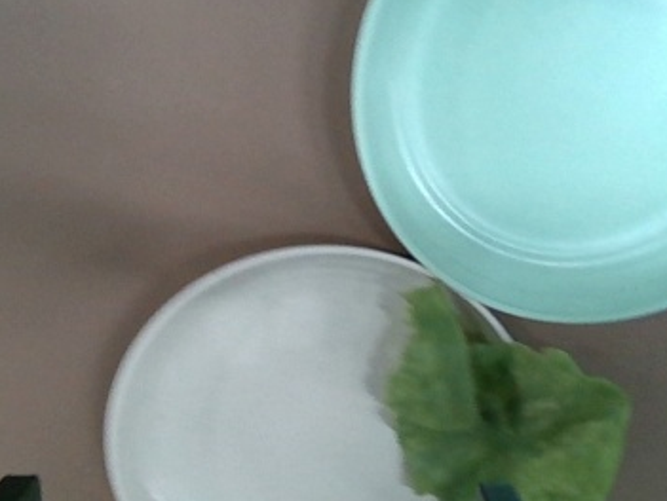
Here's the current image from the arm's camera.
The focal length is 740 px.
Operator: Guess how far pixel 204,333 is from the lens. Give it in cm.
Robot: Looks like 33.0 cm.
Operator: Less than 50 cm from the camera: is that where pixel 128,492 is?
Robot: Yes.
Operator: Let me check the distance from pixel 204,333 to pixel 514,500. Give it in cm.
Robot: Straight line: 21.0 cm.
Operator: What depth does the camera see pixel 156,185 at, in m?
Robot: It's 0.317 m away.
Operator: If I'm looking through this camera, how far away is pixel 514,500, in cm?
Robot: About 14.2 cm.
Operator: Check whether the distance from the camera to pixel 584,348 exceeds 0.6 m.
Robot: No.
